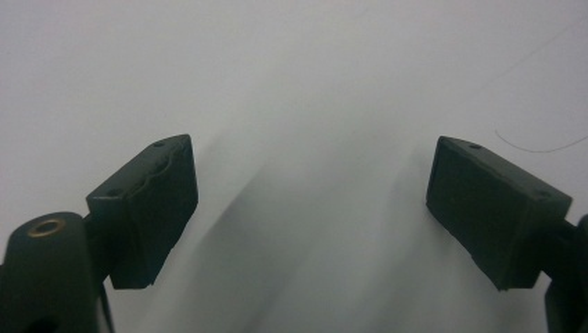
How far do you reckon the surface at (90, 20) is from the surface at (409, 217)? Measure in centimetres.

19.4 centimetres

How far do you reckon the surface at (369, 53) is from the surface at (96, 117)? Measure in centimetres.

12.7 centimetres

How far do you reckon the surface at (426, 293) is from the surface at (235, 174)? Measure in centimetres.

7.7 centimetres

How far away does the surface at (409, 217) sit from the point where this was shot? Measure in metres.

0.102 metres

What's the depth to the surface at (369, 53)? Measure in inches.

5.3 inches

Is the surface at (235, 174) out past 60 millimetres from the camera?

yes

